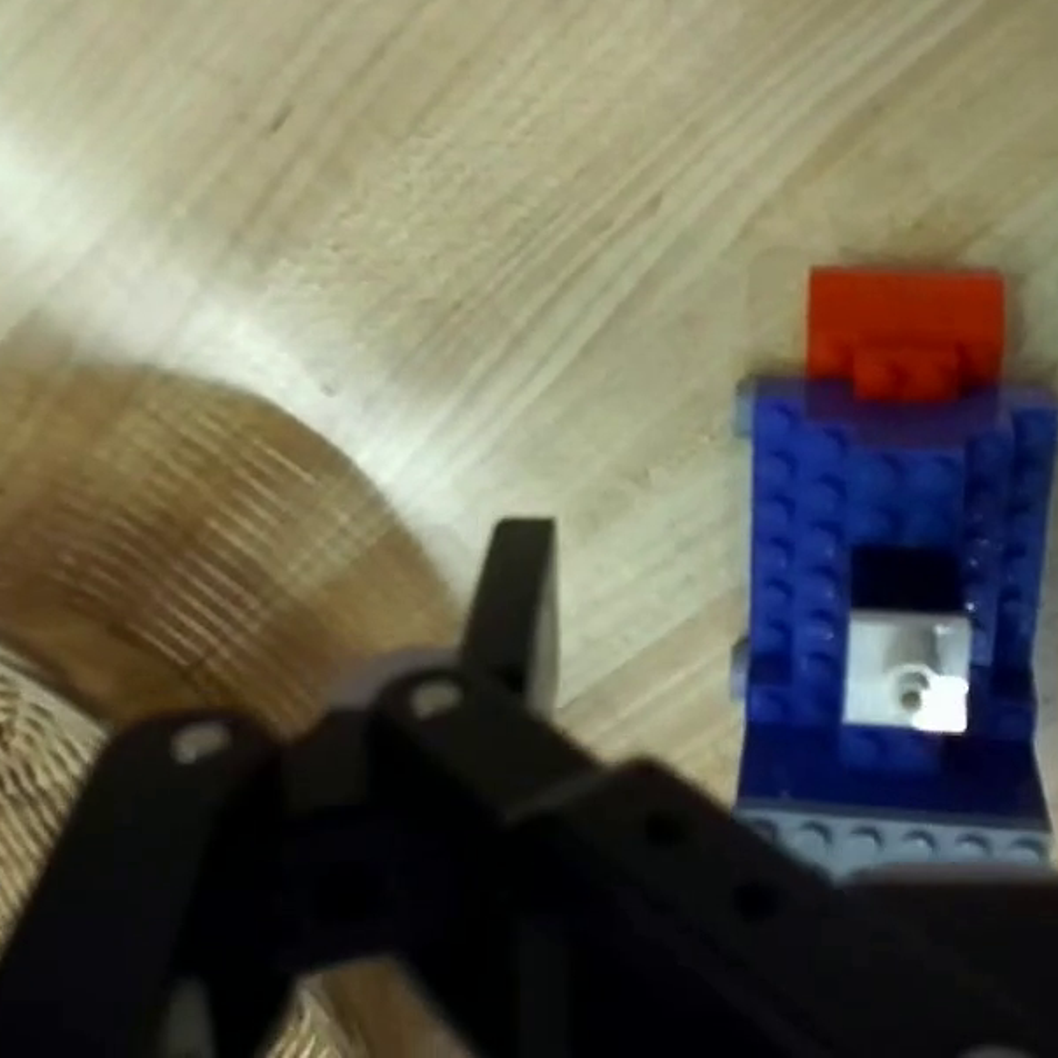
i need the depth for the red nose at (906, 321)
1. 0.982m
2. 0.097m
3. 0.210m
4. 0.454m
3. 0.210m
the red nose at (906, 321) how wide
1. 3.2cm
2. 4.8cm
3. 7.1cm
1. 3.2cm
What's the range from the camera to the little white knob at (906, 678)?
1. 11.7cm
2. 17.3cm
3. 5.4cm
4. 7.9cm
2. 17.3cm
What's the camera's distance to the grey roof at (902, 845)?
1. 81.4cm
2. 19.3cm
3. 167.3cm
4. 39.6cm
2. 19.3cm
